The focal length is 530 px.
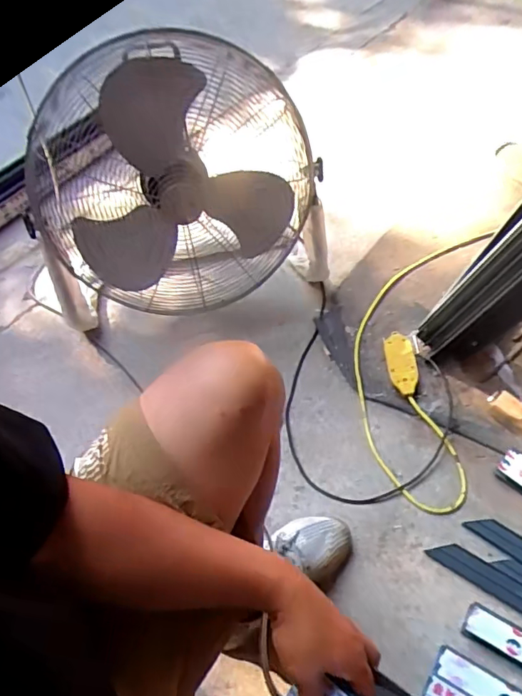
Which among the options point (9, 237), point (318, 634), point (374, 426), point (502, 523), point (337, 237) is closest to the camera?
point (318, 634)

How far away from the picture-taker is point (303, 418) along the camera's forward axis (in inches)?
43.11

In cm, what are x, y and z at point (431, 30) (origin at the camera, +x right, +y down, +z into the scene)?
(62.6, -116.4, 192.4)

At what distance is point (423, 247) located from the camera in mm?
1320

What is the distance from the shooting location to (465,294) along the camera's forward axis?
38.92 inches

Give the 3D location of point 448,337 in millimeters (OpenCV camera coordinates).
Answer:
(387, -21, 1080)

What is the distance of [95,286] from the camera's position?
1208 mm

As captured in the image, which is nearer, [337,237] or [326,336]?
[326,336]

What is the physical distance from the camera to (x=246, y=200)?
1.162 metres

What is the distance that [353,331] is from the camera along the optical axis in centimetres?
120.6

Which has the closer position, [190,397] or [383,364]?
[190,397]

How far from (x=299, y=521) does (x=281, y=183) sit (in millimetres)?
665

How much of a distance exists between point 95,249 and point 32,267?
529 millimetres

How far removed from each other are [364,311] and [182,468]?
79.8 cm

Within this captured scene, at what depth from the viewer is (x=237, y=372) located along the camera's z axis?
547 millimetres

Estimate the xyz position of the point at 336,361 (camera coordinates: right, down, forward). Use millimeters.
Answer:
(169, 31, 1171)

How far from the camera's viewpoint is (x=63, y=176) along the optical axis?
1.611 m

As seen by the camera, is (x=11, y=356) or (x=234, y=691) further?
(x=11, y=356)

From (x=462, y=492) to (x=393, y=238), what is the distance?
656 millimetres

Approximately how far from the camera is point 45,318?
52.11 inches

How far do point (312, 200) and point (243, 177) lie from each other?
0.524 feet

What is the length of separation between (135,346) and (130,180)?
1.262ft

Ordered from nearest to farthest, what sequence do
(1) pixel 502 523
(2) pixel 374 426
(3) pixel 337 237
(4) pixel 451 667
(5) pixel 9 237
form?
1. (4) pixel 451 667
2. (1) pixel 502 523
3. (2) pixel 374 426
4. (3) pixel 337 237
5. (5) pixel 9 237
